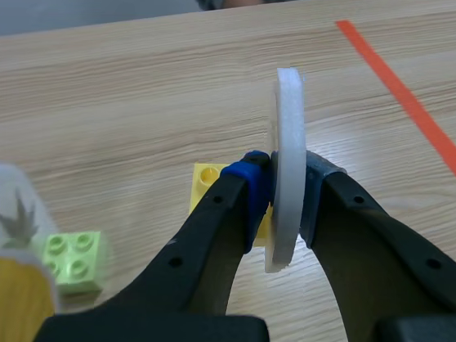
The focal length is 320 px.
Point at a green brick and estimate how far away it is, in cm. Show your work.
Pixel: (73, 255)
Endpoints: (72, 233), (75, 293)
Apparent size = √((75 − 72)² + (293 − 233)²) = 60 px
Real size ≈ 3.6 cm
Depth = focal length × real size ÷ apparent size = 320 × 3.6 ÷ 60 = 19.2 cm
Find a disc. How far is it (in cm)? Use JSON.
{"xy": [285, 155], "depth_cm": 11.5}
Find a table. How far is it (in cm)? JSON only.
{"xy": [113, 82], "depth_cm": 32.5}
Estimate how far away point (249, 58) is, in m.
0.35
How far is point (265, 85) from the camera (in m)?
0.33
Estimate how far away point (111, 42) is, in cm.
36.8
